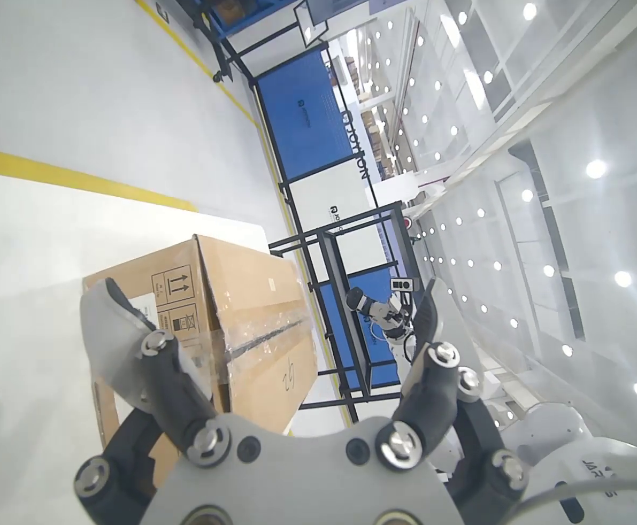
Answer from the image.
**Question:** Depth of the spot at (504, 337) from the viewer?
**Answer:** 565.9 cm

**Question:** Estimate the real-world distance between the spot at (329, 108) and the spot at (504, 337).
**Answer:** 586.2 cm

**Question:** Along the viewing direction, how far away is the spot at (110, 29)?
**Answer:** 124.4 cm

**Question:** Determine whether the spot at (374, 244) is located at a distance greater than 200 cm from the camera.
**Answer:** yes

